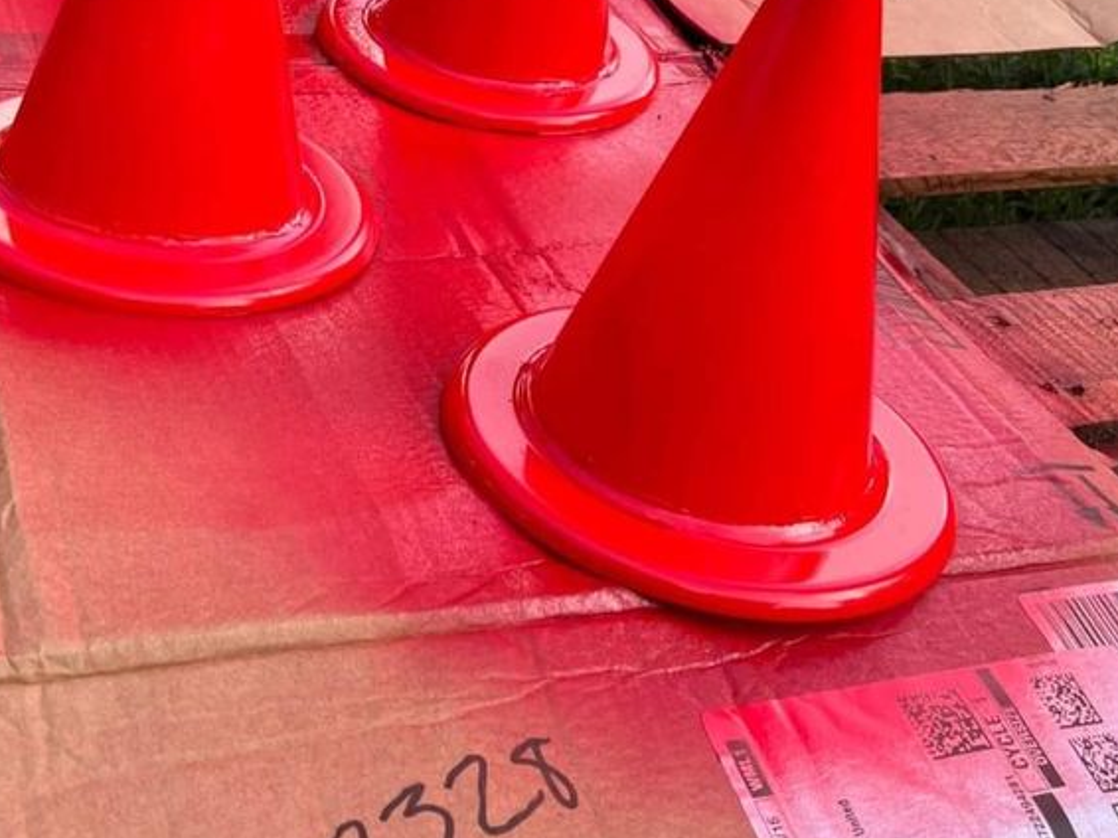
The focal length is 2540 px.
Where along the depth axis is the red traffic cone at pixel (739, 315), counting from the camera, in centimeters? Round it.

Depth: 69 cm.

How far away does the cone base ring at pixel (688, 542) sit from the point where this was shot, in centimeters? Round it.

Roughly 69 cm.

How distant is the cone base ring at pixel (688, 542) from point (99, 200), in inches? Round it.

I'd say 8 in.

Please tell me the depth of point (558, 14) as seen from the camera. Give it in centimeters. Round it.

About 91 cm.

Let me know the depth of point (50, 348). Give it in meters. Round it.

0.73 m, roughly.

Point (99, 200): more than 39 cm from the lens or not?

Yes.

